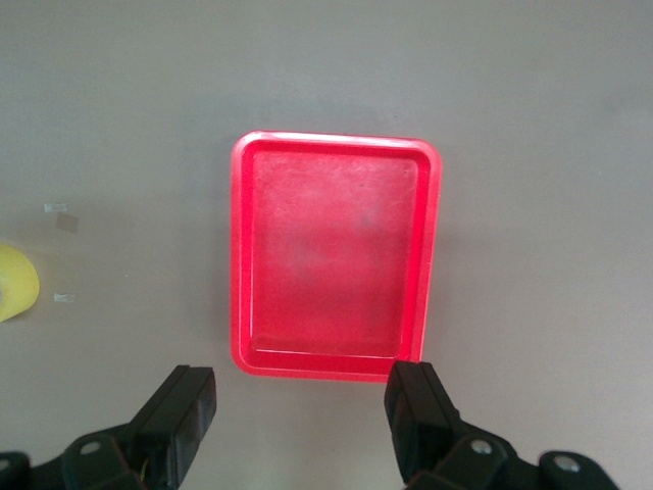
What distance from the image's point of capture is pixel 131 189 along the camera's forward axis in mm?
541

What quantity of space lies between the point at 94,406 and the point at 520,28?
80.8cm

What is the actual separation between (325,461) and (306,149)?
1.562ft

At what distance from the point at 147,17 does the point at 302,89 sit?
0.216 m

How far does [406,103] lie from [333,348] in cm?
35.3

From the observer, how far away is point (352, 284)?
1.826 ft

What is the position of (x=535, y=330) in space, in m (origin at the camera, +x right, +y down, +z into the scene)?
(0.298, 0.121, 0.567)

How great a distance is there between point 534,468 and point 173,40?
570 mm

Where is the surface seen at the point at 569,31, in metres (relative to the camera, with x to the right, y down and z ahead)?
(0.302, -0.270, 0.490)

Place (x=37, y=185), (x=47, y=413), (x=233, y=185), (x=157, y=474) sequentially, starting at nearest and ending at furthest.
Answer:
(x=157, y=474)
(x=233, y=185)
(x=37, y=185)
(x=47, y=413)

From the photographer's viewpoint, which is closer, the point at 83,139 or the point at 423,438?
the point at 423,438

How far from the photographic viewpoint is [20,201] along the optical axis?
1.794ft

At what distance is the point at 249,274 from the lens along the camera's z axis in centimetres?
55.0

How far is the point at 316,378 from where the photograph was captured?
557 mm

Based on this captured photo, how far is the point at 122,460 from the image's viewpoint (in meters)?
0.115

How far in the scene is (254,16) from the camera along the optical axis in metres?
0.494

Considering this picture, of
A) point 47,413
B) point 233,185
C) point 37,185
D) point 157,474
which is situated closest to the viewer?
point 157,474

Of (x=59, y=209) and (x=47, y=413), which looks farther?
(x=47, y=413)

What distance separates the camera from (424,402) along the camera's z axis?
0.528 feet

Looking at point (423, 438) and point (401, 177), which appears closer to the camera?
point (423, 438)

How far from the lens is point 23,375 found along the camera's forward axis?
1.964ft

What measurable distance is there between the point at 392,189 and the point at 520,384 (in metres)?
0.351

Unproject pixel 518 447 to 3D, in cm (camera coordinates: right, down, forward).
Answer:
(29.5, 31.2, 60.8)
